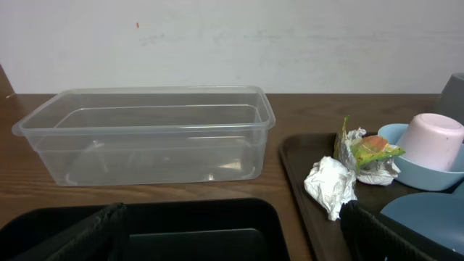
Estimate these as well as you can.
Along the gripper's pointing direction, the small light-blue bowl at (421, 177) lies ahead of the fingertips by 0.174 m.
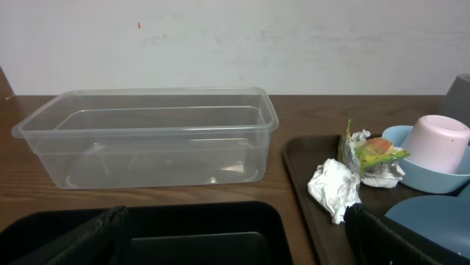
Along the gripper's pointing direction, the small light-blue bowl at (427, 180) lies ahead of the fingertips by 0.174 m.
